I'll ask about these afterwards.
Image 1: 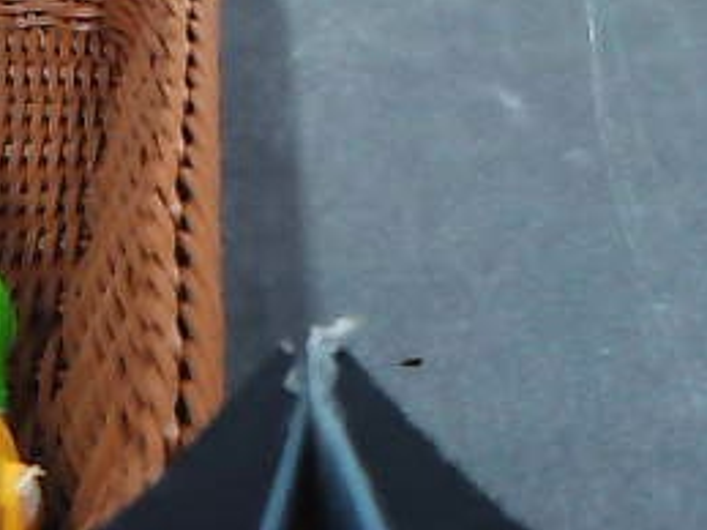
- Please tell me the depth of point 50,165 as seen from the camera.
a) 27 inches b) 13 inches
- b
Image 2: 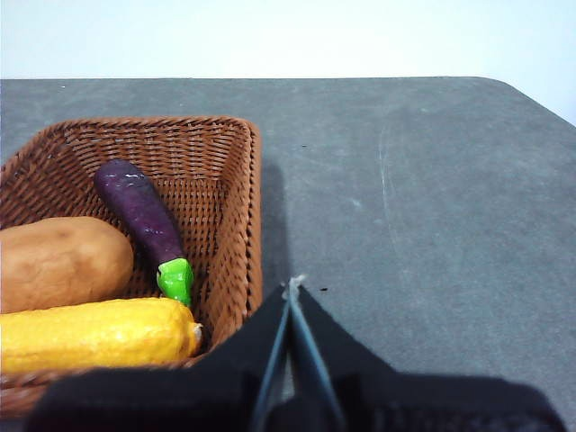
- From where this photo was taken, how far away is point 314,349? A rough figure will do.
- 4 inches
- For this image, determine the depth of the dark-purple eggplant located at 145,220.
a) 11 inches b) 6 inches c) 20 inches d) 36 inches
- a
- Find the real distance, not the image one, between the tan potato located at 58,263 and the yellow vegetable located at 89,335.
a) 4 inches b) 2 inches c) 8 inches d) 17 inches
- b
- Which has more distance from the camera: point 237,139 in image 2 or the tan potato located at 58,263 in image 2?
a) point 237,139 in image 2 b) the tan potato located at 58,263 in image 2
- a
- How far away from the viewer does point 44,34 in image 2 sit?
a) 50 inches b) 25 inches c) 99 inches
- b
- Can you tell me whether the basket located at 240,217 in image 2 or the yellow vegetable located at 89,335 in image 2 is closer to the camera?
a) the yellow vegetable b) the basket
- a
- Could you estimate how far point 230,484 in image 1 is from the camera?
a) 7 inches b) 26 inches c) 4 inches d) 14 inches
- c
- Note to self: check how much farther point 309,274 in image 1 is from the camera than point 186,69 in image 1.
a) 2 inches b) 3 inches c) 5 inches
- a
